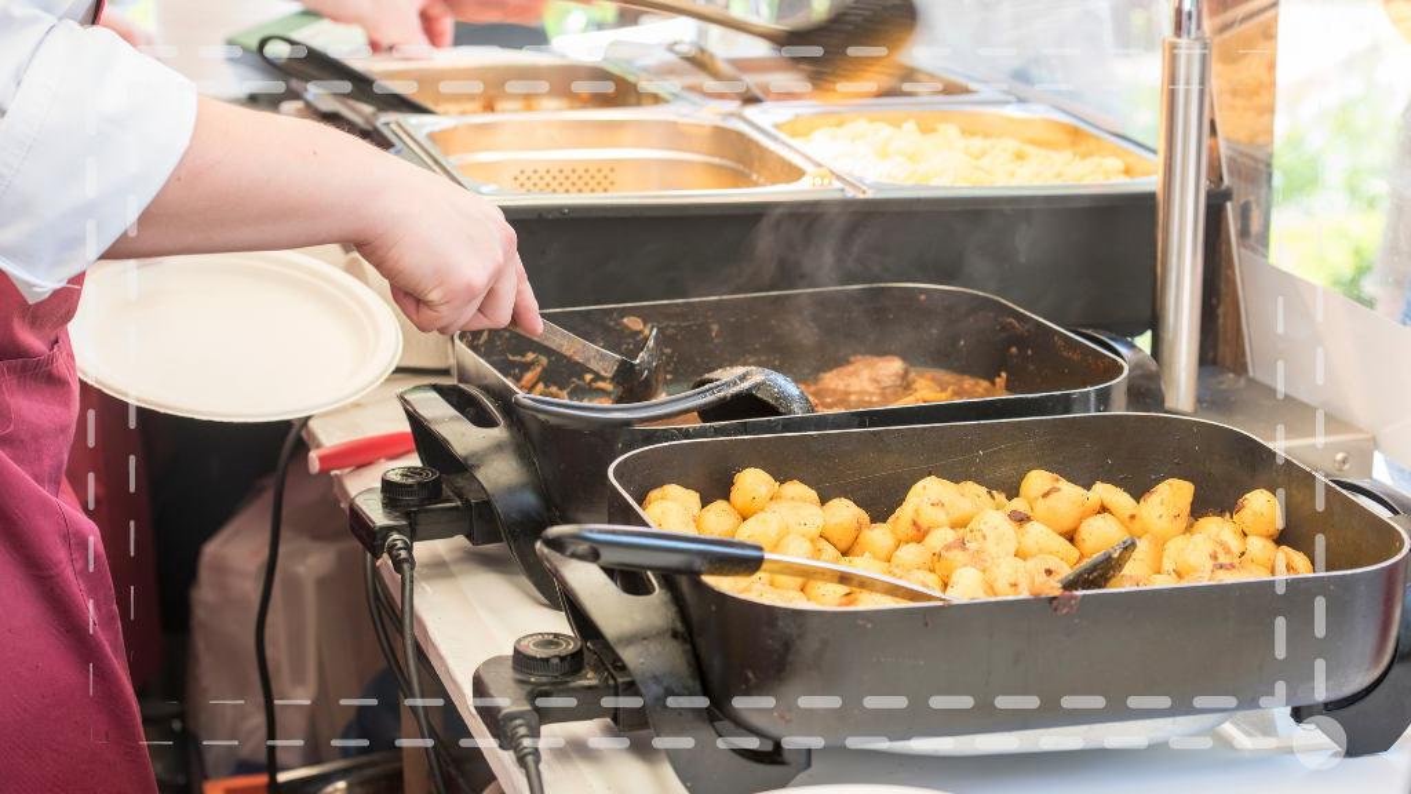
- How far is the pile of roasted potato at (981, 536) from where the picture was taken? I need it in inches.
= 29.5
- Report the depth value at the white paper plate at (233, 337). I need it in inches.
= 44.3
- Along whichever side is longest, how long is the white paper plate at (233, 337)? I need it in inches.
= 8.5
